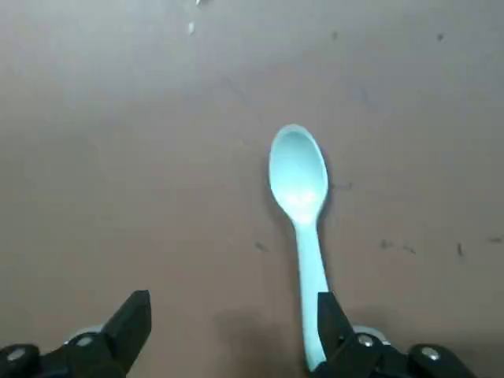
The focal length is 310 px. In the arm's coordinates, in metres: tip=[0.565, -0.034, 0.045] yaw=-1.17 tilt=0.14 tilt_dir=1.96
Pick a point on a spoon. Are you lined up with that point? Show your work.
Spoon: pixel (298, 173)
Spot straight below the gripper: (248, 268)
Error right in the image ≈ 0.031 m
Error up in the image ≈ 0.061 m
Image right, in the arm's axes = (cos(yaw), sin(yaw)) = (cos(-1.17), sin(-1.17)) = (0.390, -0.921)
Image up, in the arm's axes = (-sin(yaw), cos(yaw)) = (0.921, 0.390)
Move = error right × image right + error up × image up = 0.031 × (0.390, -0.921) + 0.061 × (0.921, 0.390) = (0.068, -0.005) m
Goal = tip + move = (0.565, -0.034) + (0.068, -0.005) = (0.633, -0.039) m
Distance to move = √(0.068² + (-0.005)²) = 0.068 m
Lined up (within 0.02 m)? 0.068 ≥ 0.02, so no
